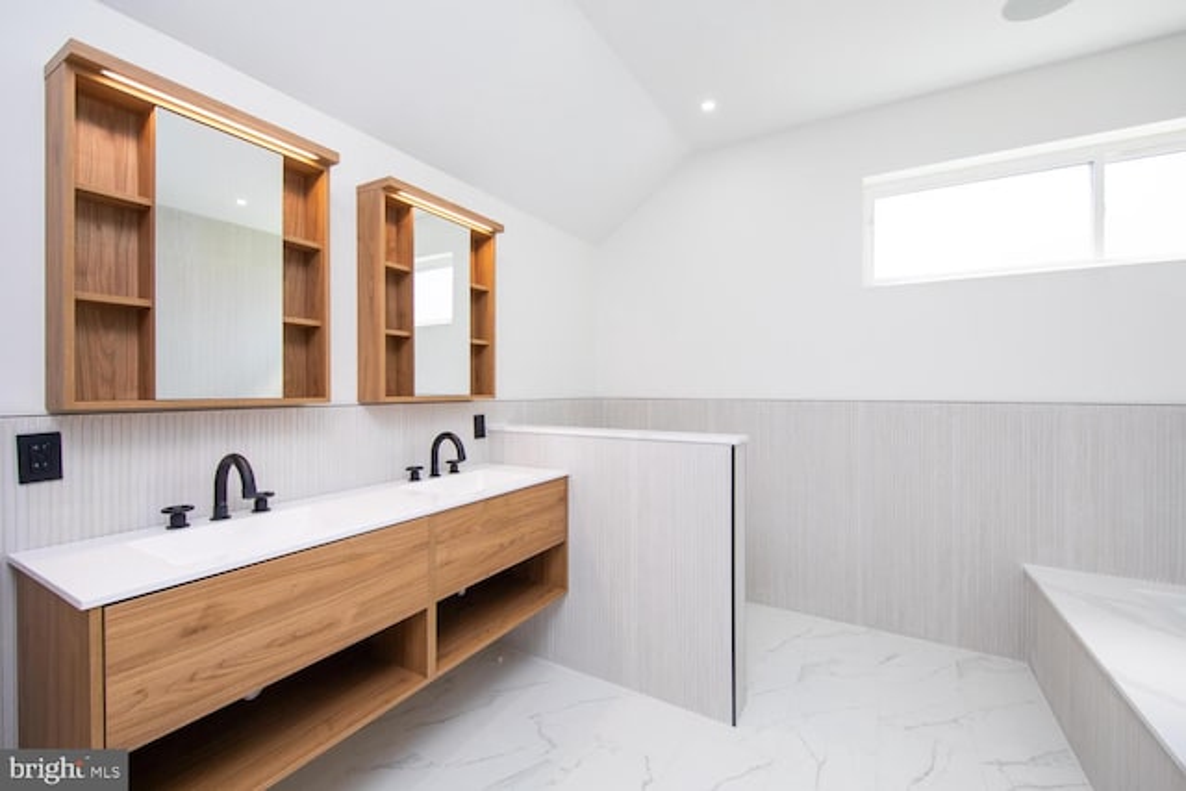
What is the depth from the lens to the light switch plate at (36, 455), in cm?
115.4
